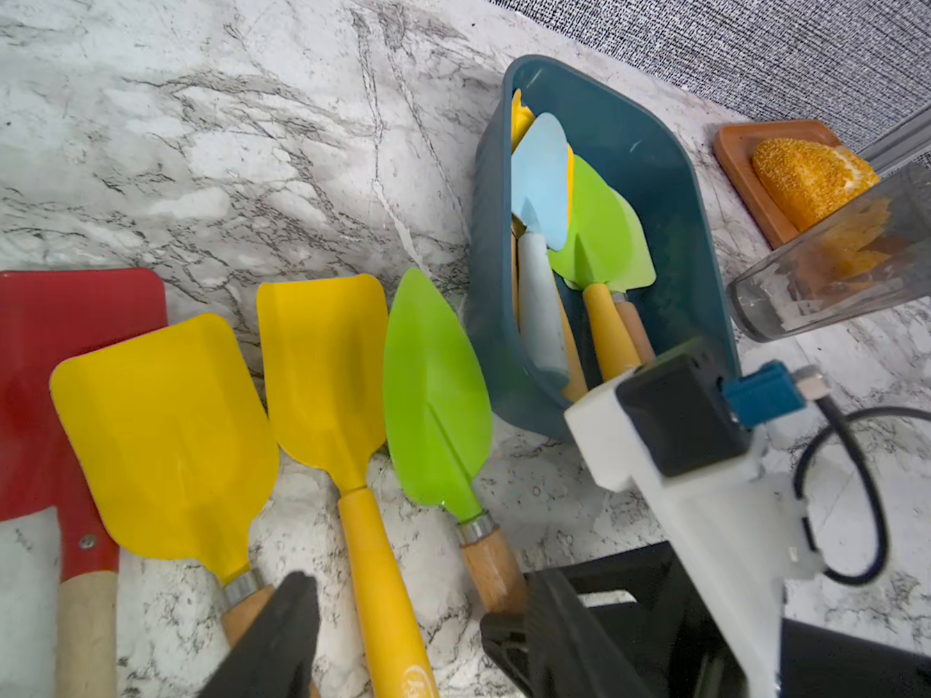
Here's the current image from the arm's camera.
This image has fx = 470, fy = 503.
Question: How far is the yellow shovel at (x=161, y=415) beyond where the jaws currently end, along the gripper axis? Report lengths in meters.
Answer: 0.090 m in the pointing direction.

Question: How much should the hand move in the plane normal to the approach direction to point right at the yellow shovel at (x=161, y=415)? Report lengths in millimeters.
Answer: It's 102 mm to the left and 27 mm down in the gripper's frame.

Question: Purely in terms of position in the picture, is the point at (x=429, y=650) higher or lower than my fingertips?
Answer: In the picture, the point at (x=429, y=650) appears lower than the fingertips.

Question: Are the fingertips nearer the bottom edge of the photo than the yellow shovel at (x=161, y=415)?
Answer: Yes.

